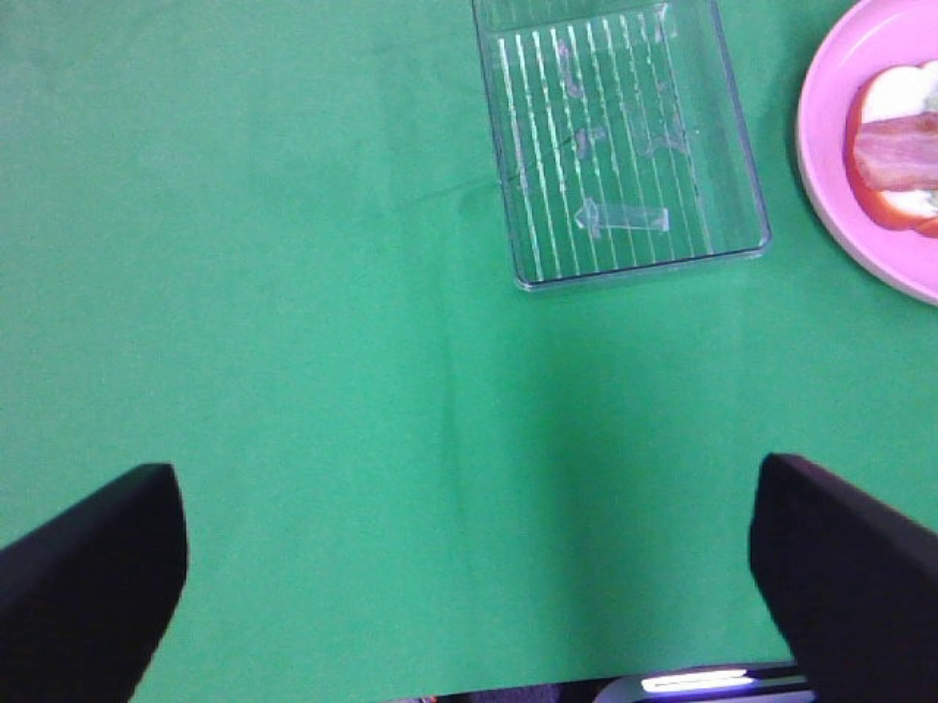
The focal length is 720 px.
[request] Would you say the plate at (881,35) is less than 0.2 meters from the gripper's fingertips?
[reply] No
